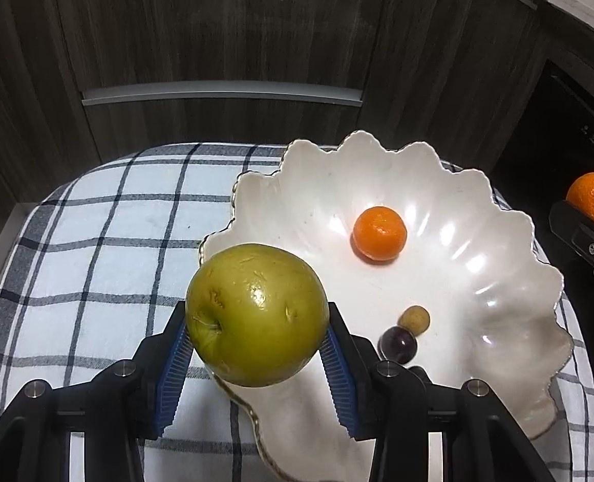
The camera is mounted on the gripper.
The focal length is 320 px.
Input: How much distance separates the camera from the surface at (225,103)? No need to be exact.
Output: about 56 centimeters
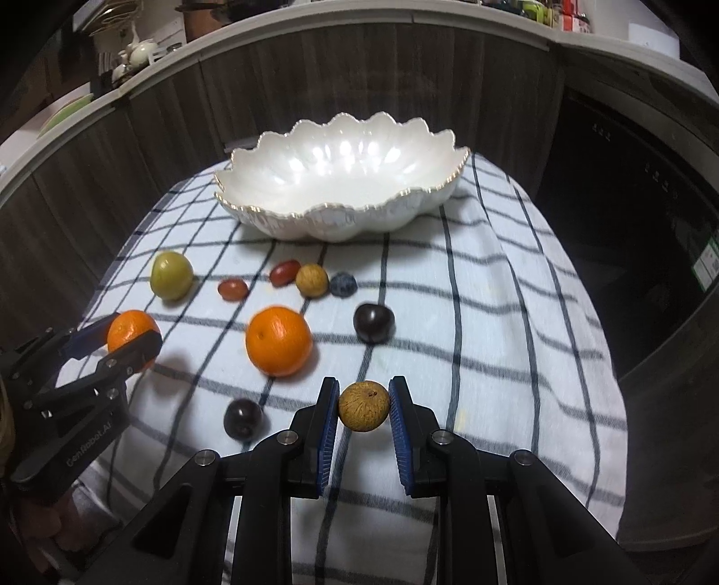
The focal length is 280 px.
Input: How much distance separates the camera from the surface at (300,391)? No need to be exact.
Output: about 18 centimeters
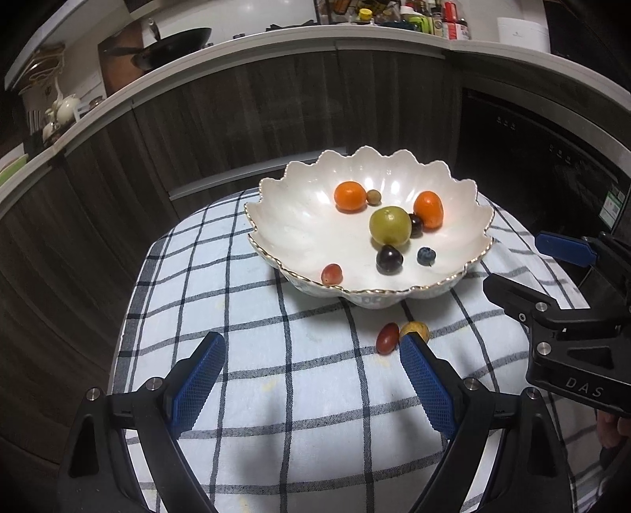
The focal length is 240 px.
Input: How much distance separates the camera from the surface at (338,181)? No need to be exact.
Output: about 36 centimeters
